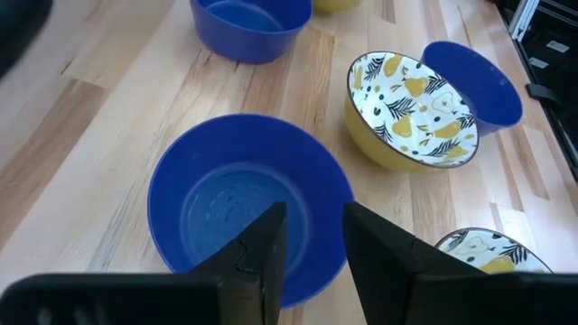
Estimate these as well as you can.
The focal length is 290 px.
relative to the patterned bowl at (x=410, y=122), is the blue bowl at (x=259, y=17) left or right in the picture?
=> Left.
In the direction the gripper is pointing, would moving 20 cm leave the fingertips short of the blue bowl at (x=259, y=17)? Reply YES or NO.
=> YES.
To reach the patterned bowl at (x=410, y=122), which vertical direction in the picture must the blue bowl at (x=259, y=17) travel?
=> Down.
